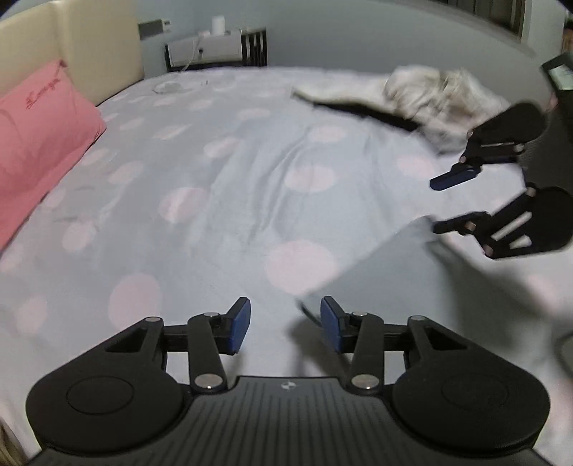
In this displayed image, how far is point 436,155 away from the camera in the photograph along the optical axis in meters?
0.41

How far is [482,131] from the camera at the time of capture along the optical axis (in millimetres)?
151

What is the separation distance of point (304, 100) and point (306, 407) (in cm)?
63.5

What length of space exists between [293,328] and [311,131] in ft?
1.18

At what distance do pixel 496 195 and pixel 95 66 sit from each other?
1.28 metres

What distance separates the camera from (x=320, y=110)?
0.52 m

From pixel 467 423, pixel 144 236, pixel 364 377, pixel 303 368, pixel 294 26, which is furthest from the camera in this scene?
pixel 294 26

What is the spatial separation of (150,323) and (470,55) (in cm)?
186.3

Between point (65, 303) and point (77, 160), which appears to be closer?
point (65, 303)

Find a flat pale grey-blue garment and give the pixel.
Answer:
[386, 272]

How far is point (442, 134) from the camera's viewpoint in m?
0.43

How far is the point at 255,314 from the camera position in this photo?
232mm

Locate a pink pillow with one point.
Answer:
[39, 136]

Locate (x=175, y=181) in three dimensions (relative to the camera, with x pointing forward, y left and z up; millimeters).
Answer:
(362, 170, 89)

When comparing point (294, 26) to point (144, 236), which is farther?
point (294, 26)

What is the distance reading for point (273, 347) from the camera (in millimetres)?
211

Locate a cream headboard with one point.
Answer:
(82, 47)

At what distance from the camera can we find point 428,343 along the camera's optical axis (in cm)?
7.5

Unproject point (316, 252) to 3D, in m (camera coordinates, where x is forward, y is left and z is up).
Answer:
(0.281, -0.026, -0.011)

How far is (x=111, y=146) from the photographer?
1.547 feet
